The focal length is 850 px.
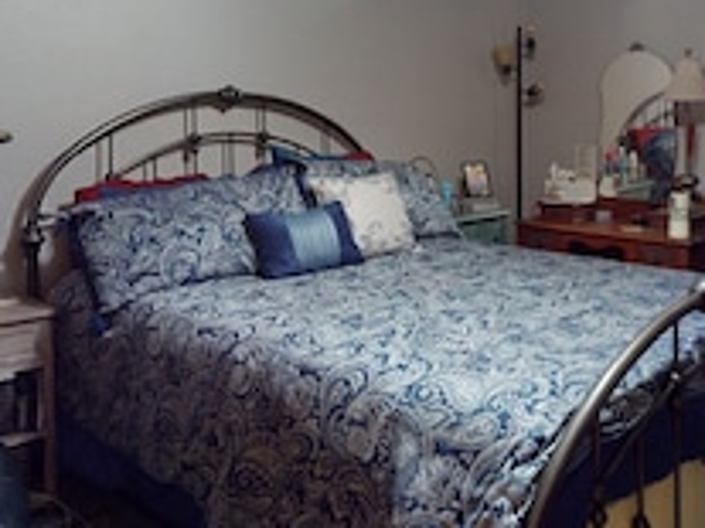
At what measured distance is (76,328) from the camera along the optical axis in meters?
2.87

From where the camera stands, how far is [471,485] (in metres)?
1.63

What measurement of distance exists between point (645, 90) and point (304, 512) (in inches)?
118

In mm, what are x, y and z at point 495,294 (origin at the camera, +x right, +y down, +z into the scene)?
(459, 83, 2631)

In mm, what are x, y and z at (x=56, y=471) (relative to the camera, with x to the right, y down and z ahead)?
(-918, 635, 2905)

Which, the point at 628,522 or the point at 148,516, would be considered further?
the point at 148,516

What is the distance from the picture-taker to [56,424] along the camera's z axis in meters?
2.92

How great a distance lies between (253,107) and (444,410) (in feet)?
7.13

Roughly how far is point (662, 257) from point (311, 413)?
243 centimetres

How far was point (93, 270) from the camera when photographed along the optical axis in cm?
279

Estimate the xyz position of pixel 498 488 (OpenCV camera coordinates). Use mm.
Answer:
(278, 401, 1588)

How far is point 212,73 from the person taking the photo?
3466 millimetres

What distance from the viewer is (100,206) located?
9.48ft

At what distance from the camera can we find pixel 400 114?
4.16 metres

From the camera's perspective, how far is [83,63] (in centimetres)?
314

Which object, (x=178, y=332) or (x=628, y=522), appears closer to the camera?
(x=628, y=522)

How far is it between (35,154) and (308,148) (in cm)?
116

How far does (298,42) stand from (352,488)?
2.37 m

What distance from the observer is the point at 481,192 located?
4.46 m

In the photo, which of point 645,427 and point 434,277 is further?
point 434,277

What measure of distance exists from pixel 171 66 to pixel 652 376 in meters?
2.27
